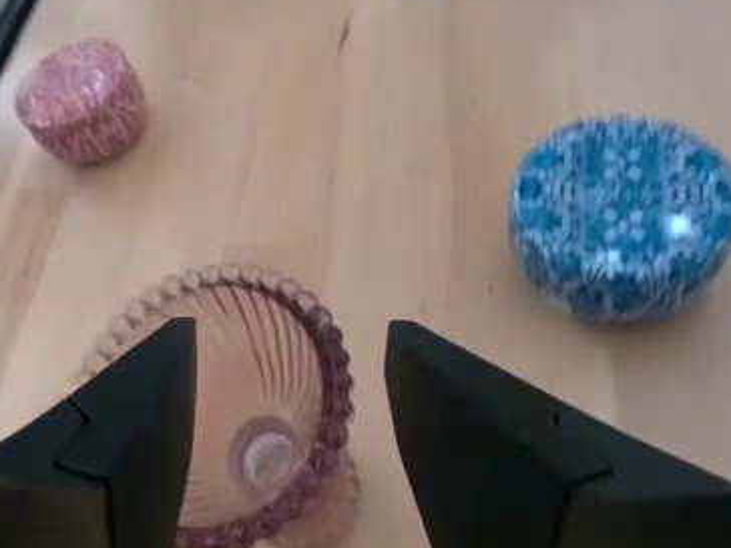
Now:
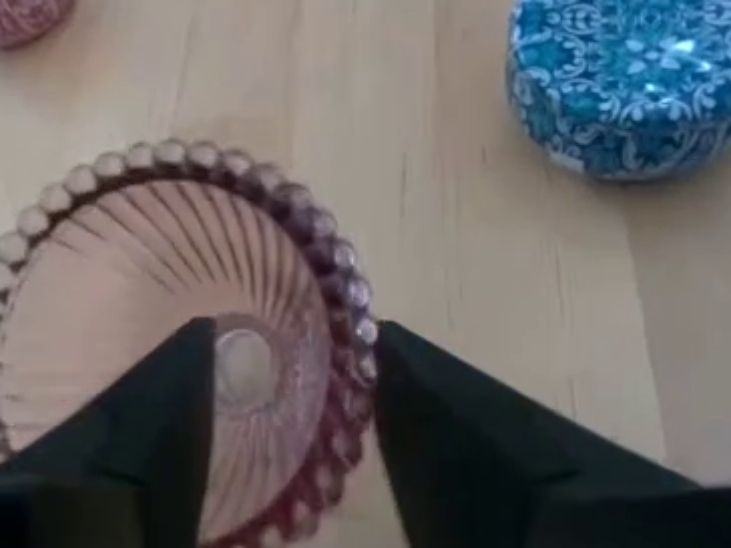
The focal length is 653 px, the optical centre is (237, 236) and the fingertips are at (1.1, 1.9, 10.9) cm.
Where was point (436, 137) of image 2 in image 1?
[450, 274]
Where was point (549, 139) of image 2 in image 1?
[543, 284]
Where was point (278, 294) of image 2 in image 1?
[302, 400]
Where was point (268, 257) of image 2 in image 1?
[298, 368]
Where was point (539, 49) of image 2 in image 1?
[533, 213]
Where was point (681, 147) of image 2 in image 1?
[648, 301]
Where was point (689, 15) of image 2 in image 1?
[653, 195]
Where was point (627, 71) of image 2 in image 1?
[603, 237]
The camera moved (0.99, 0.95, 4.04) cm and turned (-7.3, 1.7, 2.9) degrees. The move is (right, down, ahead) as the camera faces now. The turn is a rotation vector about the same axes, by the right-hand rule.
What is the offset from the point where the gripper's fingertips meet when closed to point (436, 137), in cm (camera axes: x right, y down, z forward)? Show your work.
In image 1: (450, 274)
Lens distortion: small
Without the rotation = (450, 274) rotated by (7.3, -1.7, -2.9) degrees = (429, 180)
Disparity in y = 180 - 137 = 43 px
Pixels from centre = 180 - 236 = -56 px
Depth = (focal length × move down - pixels from centre × move ahead) / disparity = (653 × 0.95 - (-56) × 4.04) / 43 = (620.35 - (-226.24)) / 43 = 846.59 / 43 = 19.7 cm
Right of the camera = (x - centre x) × depth / focal length = (436 - 237) × 19.7 / 653 = 6.0 cm
Down from the camera = (y - centre y) × depth / focal length = (137 - 236) × 19.7 / 653 = -3.0 cm
Offset = (right, down, depth) - fingertips = (6.0, -3.0, 19.7) - (1.1, 1.9, 10.9) = (4.9, -4.9, 8.8) cm
Between the fingers? no
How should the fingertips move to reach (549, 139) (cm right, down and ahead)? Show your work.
In image 1: (543, 284)
Lens distortion: small
Without the rotation = (543, 284) rotated by (7.3, -1.7, -2.9) degrees = (520, 186)
Disparity in y = 186 - 139 = 47 px
Pixels from centre = 186 - 236 = -50 px
Depth = (focal length × move down - pixels from centre × move ahead) / disparity = (653 × 0.95 - (-50) × 4.04) / 47 = (620.35 - (-202)) / 47 = 822.35 / 47 = 17.5 cm
Right of the camera = (x - centre x) × depth / focal length = (549 - 237) × 17.5 / 653 = 8.4 cm
Down from the camera = (y - centre y) × depth / focal length = (139 - 236) × 17.5 / 653 = -2.6 cm
Offset = (right, down, depth) - fingertips = (8.4, -2.6, 17.5) - (1.1, 1.9, 10.9) = (7.3, -4.5, 6.6) cm
Between the fingers? no
